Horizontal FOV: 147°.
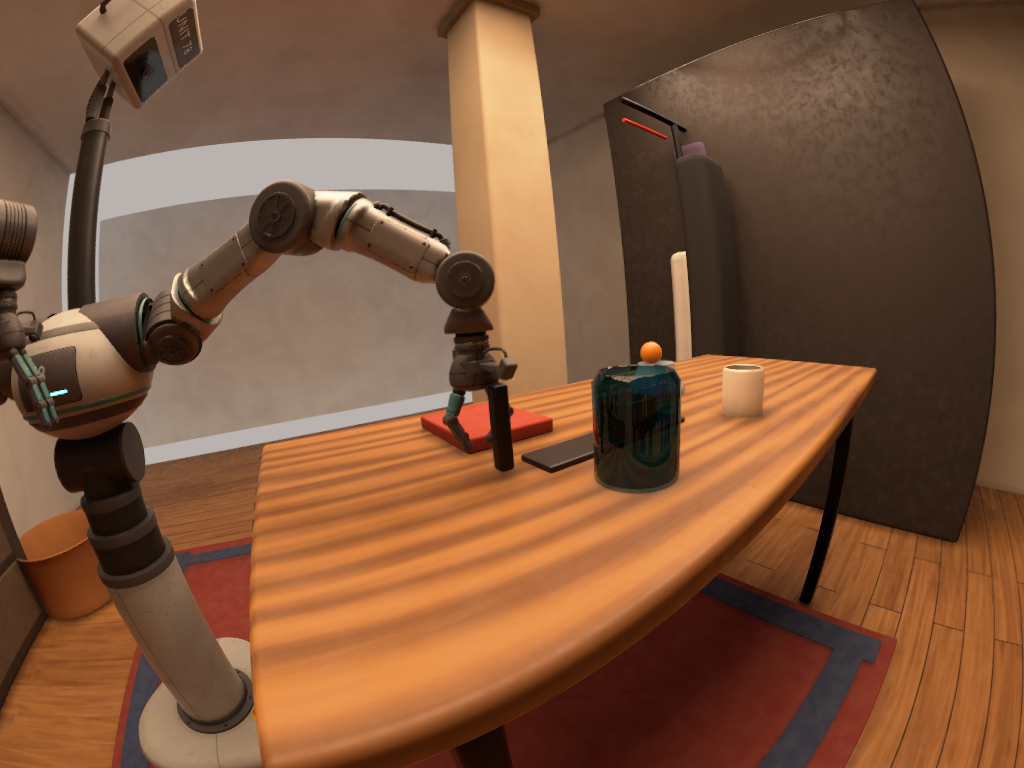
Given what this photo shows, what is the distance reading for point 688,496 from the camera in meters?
0.333

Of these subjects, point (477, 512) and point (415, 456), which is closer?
point (477, 512)

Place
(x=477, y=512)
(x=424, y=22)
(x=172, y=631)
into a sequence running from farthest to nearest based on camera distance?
(x=424, y=22) > (x=172, y=631) > (x=477, y=512)

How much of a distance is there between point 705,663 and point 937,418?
126.8cm

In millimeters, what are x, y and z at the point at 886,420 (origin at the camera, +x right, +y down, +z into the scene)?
(1496, 146, 1093)

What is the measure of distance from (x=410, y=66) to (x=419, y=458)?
8.935ft

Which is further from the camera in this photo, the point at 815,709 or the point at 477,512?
the point at 815,709

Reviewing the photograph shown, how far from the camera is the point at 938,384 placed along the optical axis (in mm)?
881

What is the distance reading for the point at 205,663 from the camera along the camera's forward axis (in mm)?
411

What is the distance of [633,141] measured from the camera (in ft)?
6.309

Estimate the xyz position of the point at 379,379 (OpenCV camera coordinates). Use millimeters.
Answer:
(-1622, -55, 4711)

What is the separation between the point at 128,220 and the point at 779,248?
19.086 feet

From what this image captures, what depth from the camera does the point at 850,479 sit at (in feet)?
4.086

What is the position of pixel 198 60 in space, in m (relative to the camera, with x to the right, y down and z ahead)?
(-1.825, -1.883, 1.245)

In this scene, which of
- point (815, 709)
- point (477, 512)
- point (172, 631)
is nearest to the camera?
point (477, 512)

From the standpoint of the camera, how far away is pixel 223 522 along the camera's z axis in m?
1.715

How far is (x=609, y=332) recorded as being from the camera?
3.399 metres

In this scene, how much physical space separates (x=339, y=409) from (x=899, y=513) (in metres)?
5.033

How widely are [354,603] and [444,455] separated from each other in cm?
29.6

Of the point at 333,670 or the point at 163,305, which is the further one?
the point at 163,305

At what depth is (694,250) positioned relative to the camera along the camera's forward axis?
1.507m

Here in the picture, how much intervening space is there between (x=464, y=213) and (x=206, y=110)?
7.403 ft

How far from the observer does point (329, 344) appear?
4.333 m
